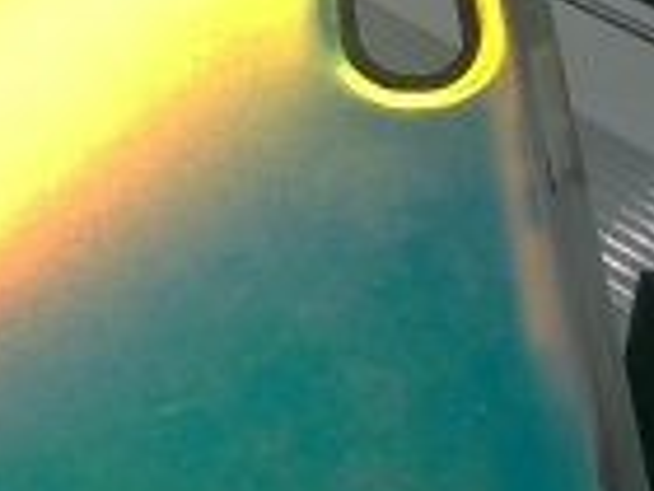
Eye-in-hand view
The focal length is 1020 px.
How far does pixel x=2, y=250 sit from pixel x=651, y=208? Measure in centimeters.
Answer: 30.4 centimeters
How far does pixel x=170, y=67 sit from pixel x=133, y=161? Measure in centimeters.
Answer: 1.0 centimeters
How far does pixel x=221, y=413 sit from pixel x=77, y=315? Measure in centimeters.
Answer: 1.5 centimeters
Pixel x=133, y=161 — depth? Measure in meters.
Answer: 0.090 meters
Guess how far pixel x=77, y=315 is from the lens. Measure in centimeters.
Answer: 8.3 centimeters
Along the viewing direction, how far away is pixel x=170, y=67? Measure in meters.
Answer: 0.094 meters
